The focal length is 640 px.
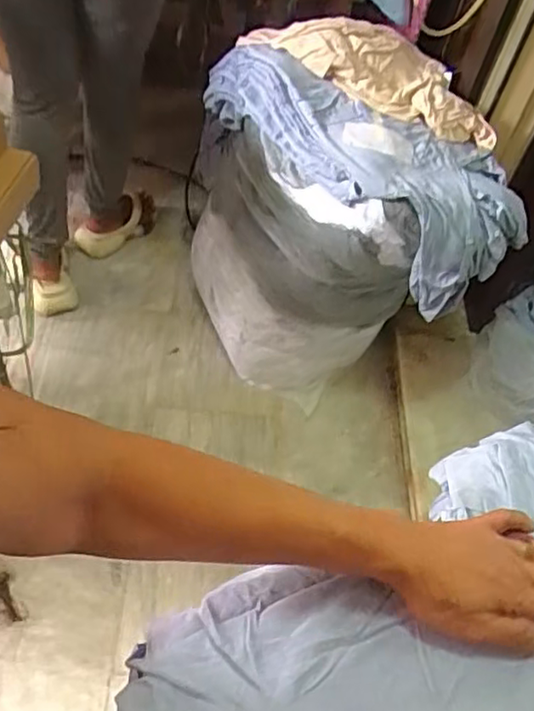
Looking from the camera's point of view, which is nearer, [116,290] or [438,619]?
[438,619]

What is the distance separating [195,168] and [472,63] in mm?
751

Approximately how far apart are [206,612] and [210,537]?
0.074 m

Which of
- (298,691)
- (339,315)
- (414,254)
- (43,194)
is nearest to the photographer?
(298,691)

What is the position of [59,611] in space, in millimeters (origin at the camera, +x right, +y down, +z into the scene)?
(-393, 485, 1215)

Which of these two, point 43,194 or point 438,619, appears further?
point 43,194

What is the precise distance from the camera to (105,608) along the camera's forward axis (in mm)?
1230

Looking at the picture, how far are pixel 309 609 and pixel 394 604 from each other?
61 mm

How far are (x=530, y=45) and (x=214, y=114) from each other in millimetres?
690

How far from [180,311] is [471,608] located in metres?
1.448

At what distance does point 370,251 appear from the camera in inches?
50.42

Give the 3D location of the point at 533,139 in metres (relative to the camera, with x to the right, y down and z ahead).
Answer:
(0.612, -0.494, 1.484)

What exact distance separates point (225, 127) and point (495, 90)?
0.602 metres

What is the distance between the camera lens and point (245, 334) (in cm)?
156.4

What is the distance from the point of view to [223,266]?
163.1cm

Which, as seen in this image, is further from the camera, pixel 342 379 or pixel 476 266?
pixel 342 379

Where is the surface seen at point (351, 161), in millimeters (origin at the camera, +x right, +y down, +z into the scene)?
(160, -367, 1231)

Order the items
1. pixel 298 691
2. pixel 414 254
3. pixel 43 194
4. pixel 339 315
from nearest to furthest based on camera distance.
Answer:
pixel 298 691, pixel 414 254, pixel 339 315, pixel 43 194

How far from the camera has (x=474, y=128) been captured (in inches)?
52.48

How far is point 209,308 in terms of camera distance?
5.491 ft

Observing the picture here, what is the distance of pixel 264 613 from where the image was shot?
433mm

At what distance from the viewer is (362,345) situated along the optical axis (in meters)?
1.611

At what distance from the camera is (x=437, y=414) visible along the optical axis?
1623 millimetres
